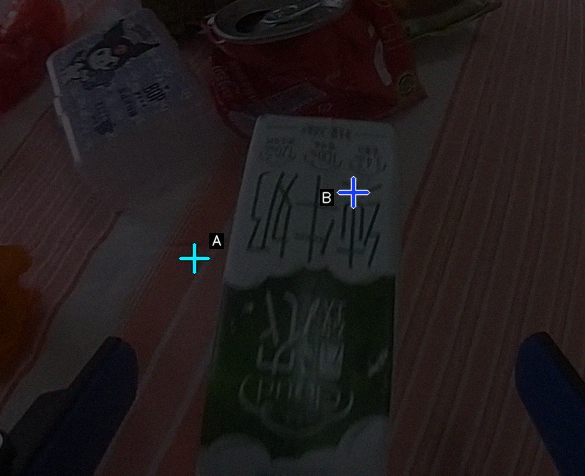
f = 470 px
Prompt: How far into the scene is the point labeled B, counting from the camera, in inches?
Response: ~5.5 inches

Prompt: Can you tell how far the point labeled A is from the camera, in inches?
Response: ~6.9 inches

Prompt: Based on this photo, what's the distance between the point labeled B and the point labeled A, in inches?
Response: ~2.8 inches

